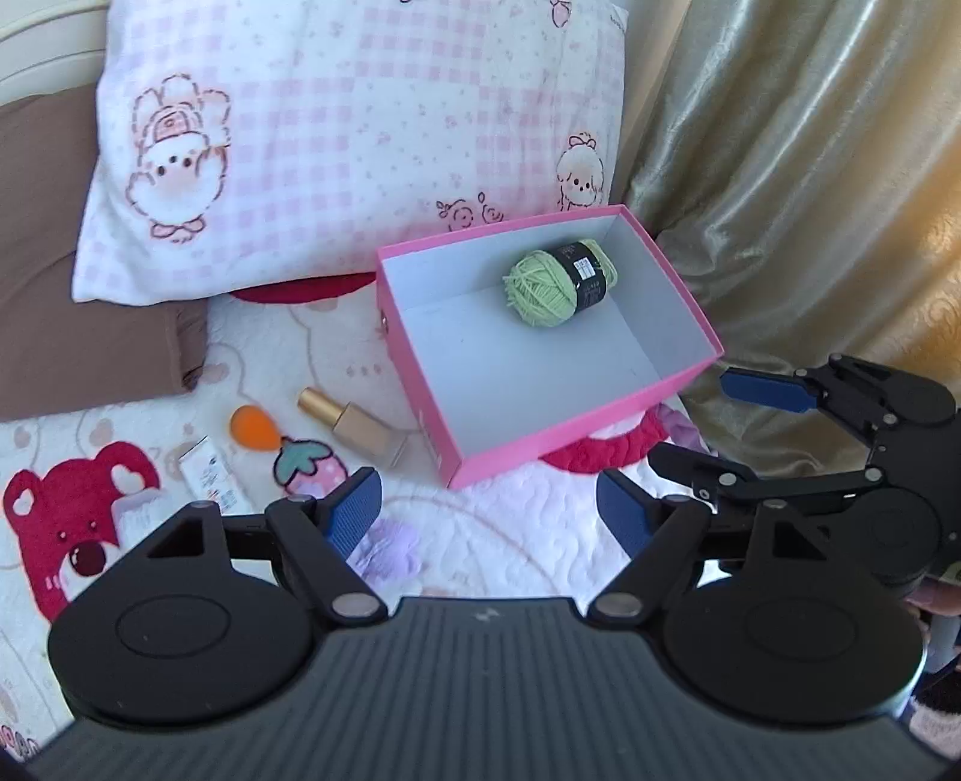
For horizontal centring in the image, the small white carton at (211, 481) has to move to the right.
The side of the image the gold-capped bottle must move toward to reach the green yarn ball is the right.
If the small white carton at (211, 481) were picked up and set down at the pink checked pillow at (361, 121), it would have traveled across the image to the right.
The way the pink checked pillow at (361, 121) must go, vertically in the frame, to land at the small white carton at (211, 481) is down.
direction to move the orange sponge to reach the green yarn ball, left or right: right
